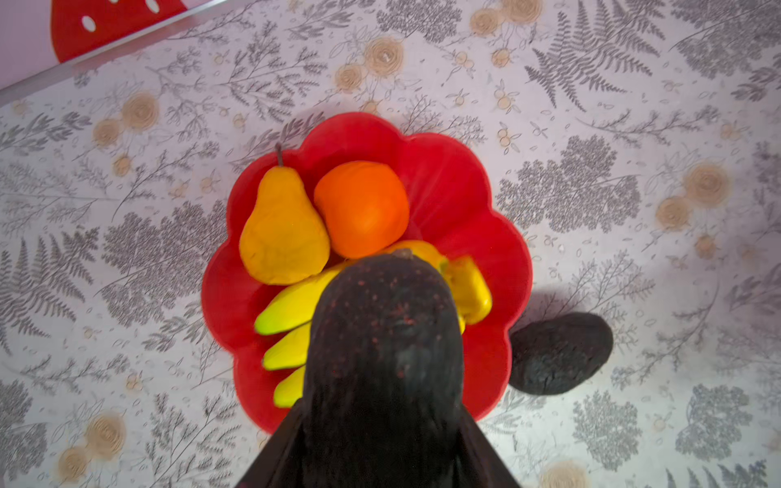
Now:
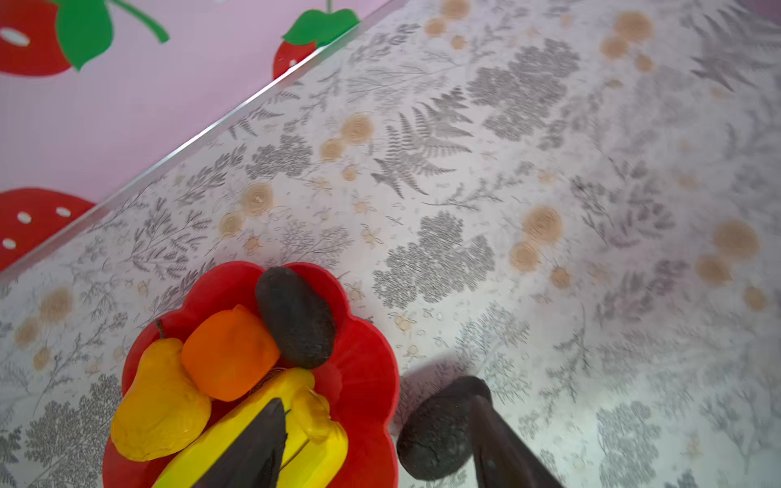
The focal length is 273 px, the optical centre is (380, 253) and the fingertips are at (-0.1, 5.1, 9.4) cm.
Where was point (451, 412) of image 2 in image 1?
[576, 339]
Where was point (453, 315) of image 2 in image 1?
[576, 251]
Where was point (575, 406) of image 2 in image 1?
[675, 374]
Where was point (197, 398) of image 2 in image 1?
[326, 239]
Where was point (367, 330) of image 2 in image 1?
[505, 229]
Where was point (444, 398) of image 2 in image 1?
[565, 325]
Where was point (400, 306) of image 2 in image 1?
[521, 224]
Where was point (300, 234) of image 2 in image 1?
[427, 114]
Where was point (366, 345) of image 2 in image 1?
[496, 246]
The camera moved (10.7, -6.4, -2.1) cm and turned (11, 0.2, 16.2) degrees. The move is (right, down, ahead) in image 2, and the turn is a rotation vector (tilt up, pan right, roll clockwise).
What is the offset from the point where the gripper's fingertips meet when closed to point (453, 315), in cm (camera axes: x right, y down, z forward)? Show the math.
Match in image 1: (576, 251)
Lens distortion: small
Without the rotation = (576, 251) rotated by (-11, -0.2, -16.2) degrees = (573, 248)
Disparity in x = 573 - 453 = 120 px
Pixels from centre = 573 - 380 = 193 px
Depth = (focal length · move right - pixels from centre · move ahead) / disparity = (273 · 10.7 - 193 · (-2.1)) / 120 = (2921.1 - (-405.3)) / 120 = 3326.4 / 120 = 27.7 cm
Right of the camera ≈ 7.4 cm
Down from the camera ≈ 5.8 cm
Offset = (right, down, depth) - fingertips = (7.4, 5.8, 27.7) - (-0.1, 5.1, 9.4) = (7.5, 0.7, 18.3) cm
Would closing now pinch that exact spot? no
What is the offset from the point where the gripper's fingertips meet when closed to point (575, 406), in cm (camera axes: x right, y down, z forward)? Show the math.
Match in image 1: (675, 374)
Lens distortion: small
Without the rotation = (675, 374) rotated by (-11, -0.2, -16.2) degrees = (727, 343)
Disparity in x = 727 - 575 = 152 px
Pixels from centre = 727 - 380 = 347 px
Depth = (focal length · move right - pixels from centre · move ahead) / disparity = (273 · 10.7 - 347 · (-2.1)) / 152 = (2921.1 - (-728.7)) / 152 = 3649.8 / 152 = 24.0 cm
Right of the camera ≈ 17.3 cm
Down from the camera ≈ 12.5 cm
Offset = (right, down, depth) - fingertips = (17.3, 12.5, 24.0) - (-0.1, 5.1, 9.4) = (17.4, 7.4, 14.6) cm
Would closing now pinch that exact spot? no
